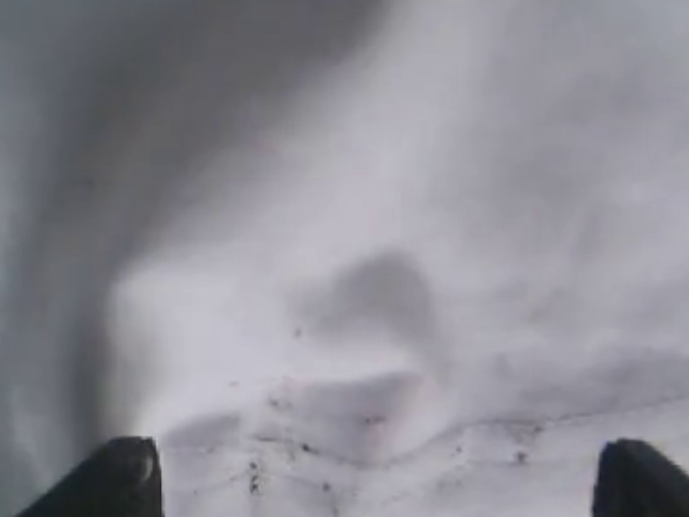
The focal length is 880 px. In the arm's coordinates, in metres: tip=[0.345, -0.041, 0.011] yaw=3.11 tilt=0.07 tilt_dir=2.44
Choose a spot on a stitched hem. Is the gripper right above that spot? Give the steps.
Stitched hem: pixel (524, 456)
Where the gripper would land: (362, 379)
Gap right in the picture ≈ 0.028 m
Gap up in the picture ≈ -0.014 m
Picture right, in the arm's axes = (cos(yaw), sin(yaw)) = (cos(3.11), sin(3.11)) = (-1.000, 0.032)
Picture up, in the arm's axes = (-sin(yaw), cos(yaw)) = (-0.032, -1.000)
Move = gap right * picture right + gap up * picture up = 0.028 * (-1.000, 0.032) + (-0.014) * (-0.032, -1.000) = (-0.028, 0.015) m
New position = tip + move = (0.345, -0.041) + (-0.028, 0.015) = (0.317, -0.026) m
Distance to move = sqrt((-0.028)^2 + 0.015^2) = 0.032 m
Lined up (within 0.02 m)? 0.032 >= 0.02, so no
